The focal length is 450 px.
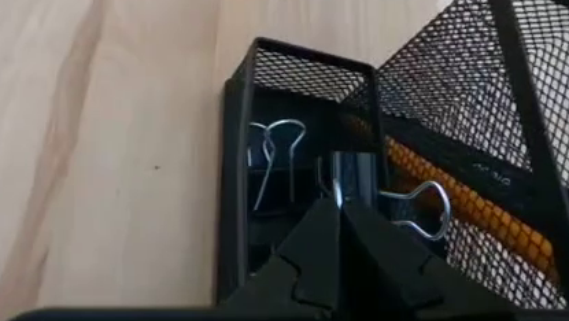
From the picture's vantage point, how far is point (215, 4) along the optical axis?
20.2 cm

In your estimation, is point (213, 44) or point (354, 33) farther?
point (354, 33)

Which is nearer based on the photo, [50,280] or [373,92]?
[50,280]

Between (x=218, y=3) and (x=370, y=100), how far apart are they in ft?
0.28

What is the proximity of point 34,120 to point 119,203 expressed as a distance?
0.04m

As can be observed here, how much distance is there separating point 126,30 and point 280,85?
0.07 metres

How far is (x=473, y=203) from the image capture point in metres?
0.12

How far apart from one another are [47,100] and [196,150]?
55 millimetres

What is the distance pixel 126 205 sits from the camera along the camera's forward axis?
0.15 metres

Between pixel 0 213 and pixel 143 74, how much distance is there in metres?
0.07

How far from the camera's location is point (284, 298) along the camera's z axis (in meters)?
0.06

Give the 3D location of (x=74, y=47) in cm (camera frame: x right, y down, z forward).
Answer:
(-7.9, -4.3, 16.6)

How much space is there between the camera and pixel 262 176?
0.570ft

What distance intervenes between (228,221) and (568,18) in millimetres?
134

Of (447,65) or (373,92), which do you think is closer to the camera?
(447,65)

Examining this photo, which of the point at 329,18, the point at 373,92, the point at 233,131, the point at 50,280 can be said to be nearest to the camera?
the point at 50,280

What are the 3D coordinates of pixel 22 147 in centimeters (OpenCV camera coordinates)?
(-8.7, -0.4, 14.7)

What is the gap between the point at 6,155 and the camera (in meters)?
0.14

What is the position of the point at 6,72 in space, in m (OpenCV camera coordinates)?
(-0.096, -0.031, 0.152)

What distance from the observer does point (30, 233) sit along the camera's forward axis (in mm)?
140

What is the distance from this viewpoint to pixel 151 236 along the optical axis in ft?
0.51

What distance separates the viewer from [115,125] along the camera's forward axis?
16.3 centimetres

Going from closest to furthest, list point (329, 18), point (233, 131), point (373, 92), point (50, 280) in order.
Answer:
point (50, 280) → point (233, 131) → point (373, 92) → point (329, 18)
